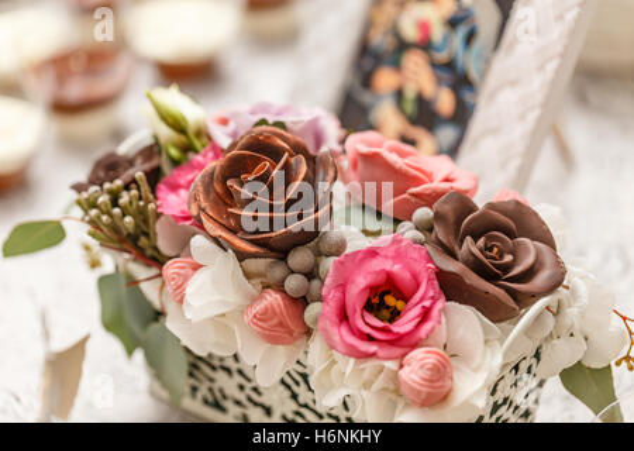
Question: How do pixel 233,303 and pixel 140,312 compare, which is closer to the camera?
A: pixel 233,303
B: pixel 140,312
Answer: A

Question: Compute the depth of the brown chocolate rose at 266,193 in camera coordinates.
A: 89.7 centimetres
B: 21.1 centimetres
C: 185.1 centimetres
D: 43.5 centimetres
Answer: D

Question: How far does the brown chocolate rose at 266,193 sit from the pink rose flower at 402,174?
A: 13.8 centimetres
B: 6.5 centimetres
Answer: B

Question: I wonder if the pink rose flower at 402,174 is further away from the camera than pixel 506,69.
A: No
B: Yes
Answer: A

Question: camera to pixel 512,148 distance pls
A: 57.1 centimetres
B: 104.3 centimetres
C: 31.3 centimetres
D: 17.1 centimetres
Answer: A

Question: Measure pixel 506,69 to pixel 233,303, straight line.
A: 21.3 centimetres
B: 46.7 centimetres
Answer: A

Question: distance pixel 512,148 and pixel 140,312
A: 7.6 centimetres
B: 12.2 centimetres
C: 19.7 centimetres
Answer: C

